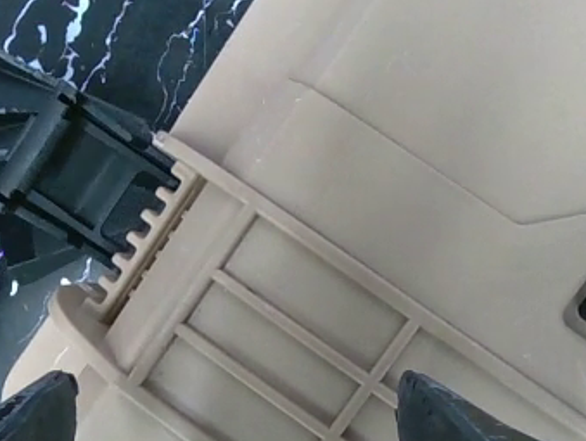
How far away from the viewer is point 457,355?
15.9cm

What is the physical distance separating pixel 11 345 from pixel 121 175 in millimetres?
195

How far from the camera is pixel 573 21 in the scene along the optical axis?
165mm

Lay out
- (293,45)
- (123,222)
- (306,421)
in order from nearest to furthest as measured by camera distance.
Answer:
(306,421)
(293,45)
(123,222)

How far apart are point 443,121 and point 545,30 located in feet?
0.100

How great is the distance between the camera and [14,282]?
398mm

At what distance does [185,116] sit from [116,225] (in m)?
0.073

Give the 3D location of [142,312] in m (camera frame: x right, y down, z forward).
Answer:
(-0.038, 0.023, 0.168)

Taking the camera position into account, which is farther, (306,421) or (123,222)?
(123,222)

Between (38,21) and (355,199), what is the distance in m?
0.319

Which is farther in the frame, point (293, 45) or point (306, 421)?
point (293, 45)

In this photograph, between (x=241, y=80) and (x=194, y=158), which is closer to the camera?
(x=194, y=158)

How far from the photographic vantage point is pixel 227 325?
16.3 cm

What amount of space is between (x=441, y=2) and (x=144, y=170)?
0.432ft

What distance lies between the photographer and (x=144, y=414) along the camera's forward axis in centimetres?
16.2

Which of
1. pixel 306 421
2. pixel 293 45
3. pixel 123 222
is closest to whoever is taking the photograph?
pixel 306 421

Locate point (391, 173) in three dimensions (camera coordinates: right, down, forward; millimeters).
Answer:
(23, -11, 165)

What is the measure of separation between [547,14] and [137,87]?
28.1cm

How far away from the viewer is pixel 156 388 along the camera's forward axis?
16.2cm

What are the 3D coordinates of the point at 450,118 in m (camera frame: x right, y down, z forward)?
(0.037, -0.023, 0.165)

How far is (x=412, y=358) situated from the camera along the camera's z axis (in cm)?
16.0

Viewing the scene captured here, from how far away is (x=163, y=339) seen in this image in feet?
0.526

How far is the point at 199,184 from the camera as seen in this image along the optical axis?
0.185m
